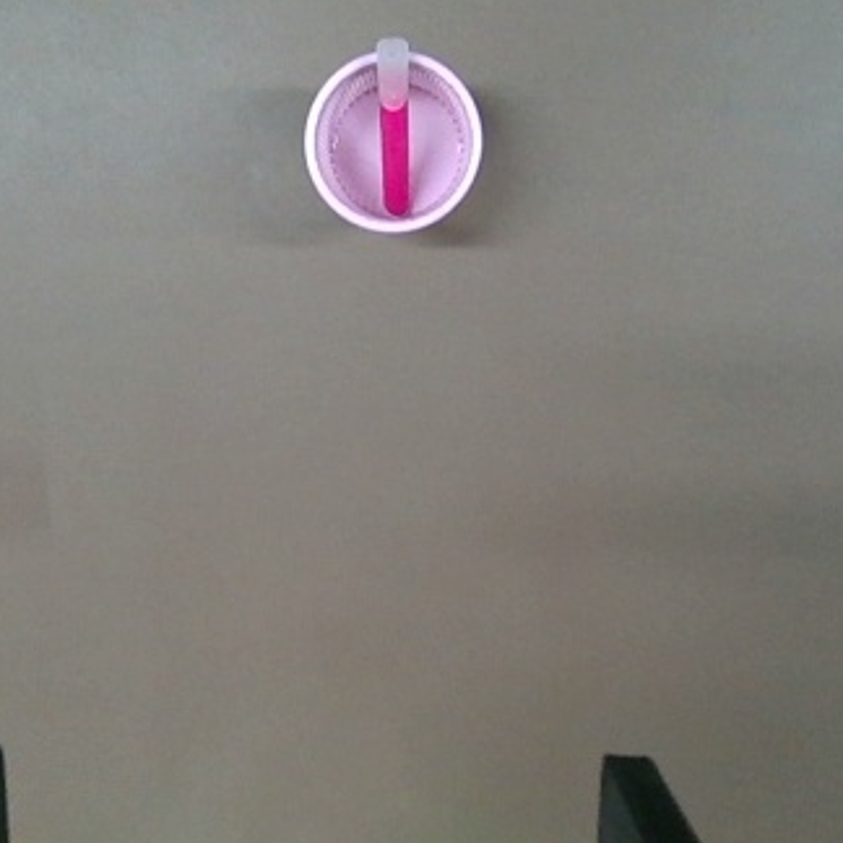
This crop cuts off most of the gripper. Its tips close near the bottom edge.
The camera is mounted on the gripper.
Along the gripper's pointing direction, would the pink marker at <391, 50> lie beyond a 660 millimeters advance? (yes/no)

No.

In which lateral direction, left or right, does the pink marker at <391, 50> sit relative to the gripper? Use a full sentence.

Compared with the jaws, the pink marker at <391, 50> is off to the right.

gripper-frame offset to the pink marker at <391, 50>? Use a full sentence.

Shift 22 millimeters to the right, 217 millimeters up and 341 millimeters forward.

